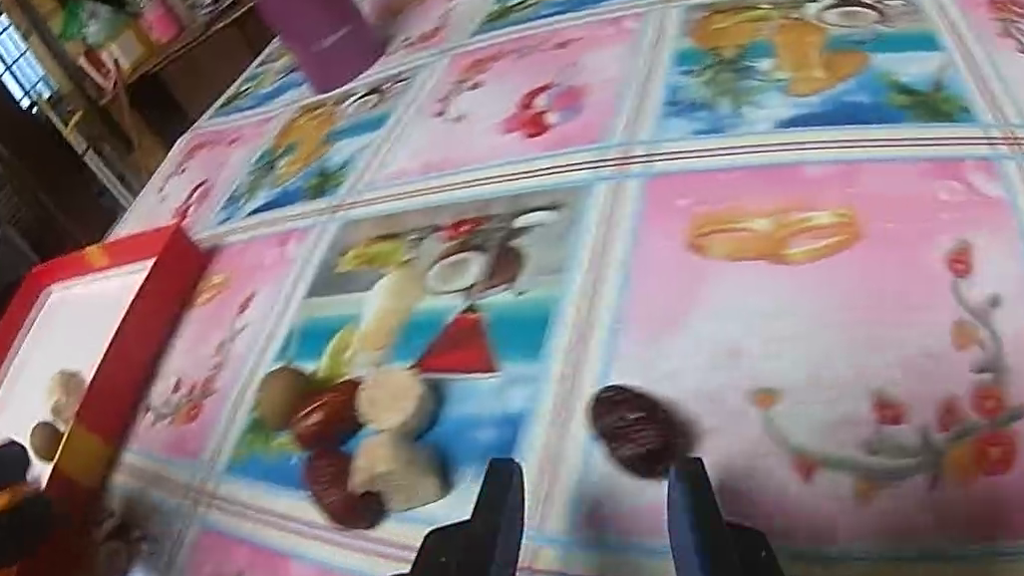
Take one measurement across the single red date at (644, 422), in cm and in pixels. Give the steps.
True size ≈ 1.9 cm
Opposite edges: (609, 458), (667, 400)
Size in pixels = √((667 - 609)² + (458 - 400)²) = 82 px
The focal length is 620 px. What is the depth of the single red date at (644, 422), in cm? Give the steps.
Depth = focal length × true size / size in pixels = 620 × 1.9 / 82 = 14.4 cm
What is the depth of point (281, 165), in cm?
33.5
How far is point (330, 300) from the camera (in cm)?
23.1
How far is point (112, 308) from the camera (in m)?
0.298
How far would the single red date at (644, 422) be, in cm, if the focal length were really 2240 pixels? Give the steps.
Depth = focal length × true size / size in pixels = 2240 × 1.9 / 82 = 51.9 cm
